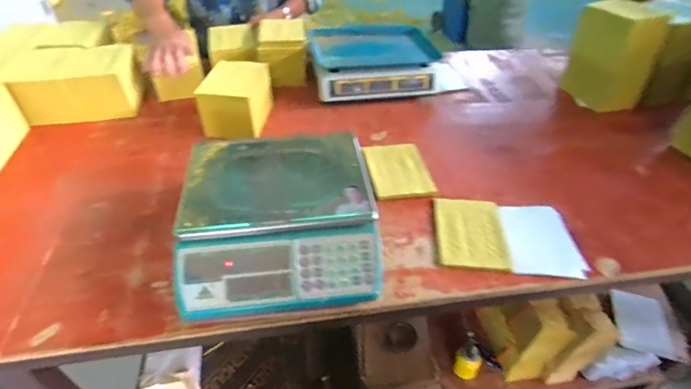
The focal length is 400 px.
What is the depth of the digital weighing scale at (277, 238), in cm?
65.6
